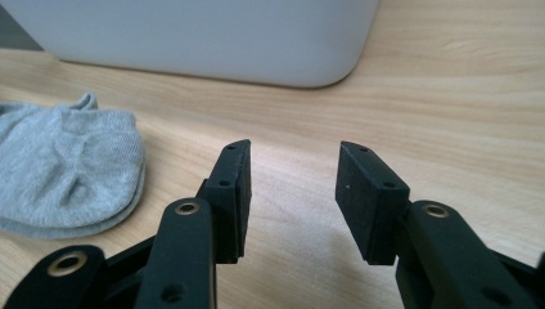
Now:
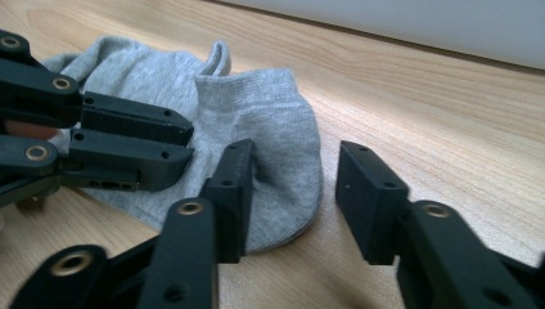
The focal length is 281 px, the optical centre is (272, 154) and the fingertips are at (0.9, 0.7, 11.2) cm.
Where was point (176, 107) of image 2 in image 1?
[44, 138]
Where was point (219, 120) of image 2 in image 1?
[74, 140]
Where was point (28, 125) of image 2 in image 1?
out of view
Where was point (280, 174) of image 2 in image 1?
[110, 177]
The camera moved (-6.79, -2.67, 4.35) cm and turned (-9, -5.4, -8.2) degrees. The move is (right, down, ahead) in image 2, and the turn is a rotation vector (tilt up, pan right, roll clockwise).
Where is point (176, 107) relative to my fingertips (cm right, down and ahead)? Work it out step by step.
Match in image 1: (44, 138)
Lens distortion: small
Without the rotation = (44, 138) rotated by (9, 5.4, 8.2) degrees = (86, 66)
Disparity in x = 86 - 176 = -90 px
Pixels from centre = 86 - 272 = -186 px
Depth = (focal length * move right - pixels from centre * move ahead) / disparity = (281 * (-6.79) - (-186) * 4.35) / (-90) = (-1907.99 - (-809.1)) / (-90) = -1098.89 / (-90) = 12.2 cm
Right of the camera = (x - centre x) * depth / focal length = (176 - 272) * 12.2 / 281 = -4.2 cm
Down from the camera = (y - centre y) * depth / focal length = (107 - 154) * 12.2 / 281 = -2.0 cm
From the fingertips = (right, down, depth) - fingertips = (-4.2, -2.0, 12.2) - (0.9, 0.7, 11.2) = (-5.1, -2.7, 1.0) cm
Between the fingers? no
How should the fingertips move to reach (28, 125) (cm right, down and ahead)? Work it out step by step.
Match in image 1: out of view, so can't triangulate
Depth by eye ≈ 10.6 cm
Right of the camera = (x - centre x) * depth / focal length = (28 - 272) * 10.6 / 281 = -9.2 cm
Down from the camera = (y - centre y) * depth / focal length = (125 - 154) * 10.6 / 281 = -1.1 cm
From the fingertips = (right, down, depth) - fingertips = (-9.2, -1.1, 10.6) - (0.9, 0.7, 11.2) = (-10.1, -1.8, -0.6) cm
Between the fingers? no
